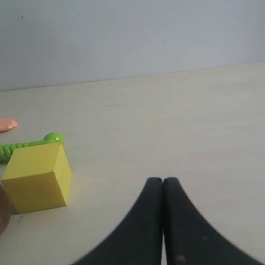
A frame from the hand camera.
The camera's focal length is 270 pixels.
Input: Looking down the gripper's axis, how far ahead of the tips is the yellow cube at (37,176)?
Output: 18.0 cm.
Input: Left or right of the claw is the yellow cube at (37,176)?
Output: Left.
